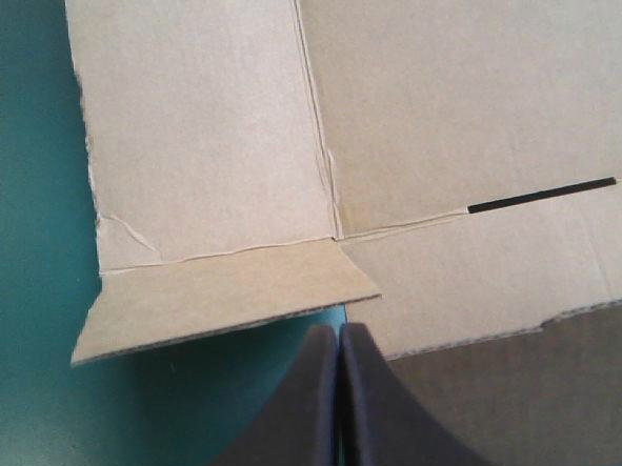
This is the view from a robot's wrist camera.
Operator: How far are the tips of the gripper jaws from the box located at x=457, y=158?
Robot: About 0.162 m.
